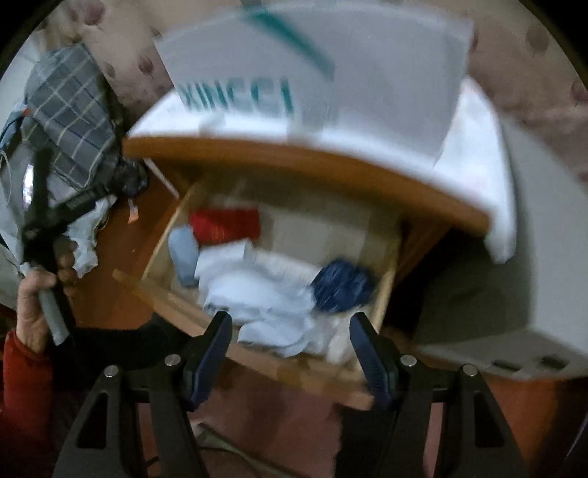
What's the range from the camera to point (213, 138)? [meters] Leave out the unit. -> 0.198
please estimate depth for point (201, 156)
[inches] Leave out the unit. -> 8.2
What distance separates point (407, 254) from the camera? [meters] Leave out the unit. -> 0.275
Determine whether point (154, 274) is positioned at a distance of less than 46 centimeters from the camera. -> yes
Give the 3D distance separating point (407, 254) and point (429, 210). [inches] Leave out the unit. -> 5.5
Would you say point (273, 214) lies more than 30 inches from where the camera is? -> no
